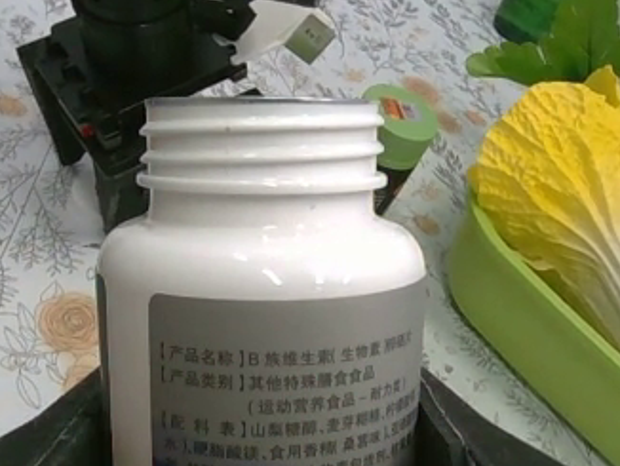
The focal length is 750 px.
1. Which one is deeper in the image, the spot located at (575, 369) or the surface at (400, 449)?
spot located at (575, 369)
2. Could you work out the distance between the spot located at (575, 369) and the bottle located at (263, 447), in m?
0.385
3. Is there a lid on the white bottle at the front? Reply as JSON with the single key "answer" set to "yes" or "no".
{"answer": "no"}
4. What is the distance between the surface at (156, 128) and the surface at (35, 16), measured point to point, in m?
0.514
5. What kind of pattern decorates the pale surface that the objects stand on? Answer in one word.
Floral
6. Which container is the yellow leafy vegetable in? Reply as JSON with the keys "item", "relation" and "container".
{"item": "yellow leafy vegetable", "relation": "in", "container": "green container"}
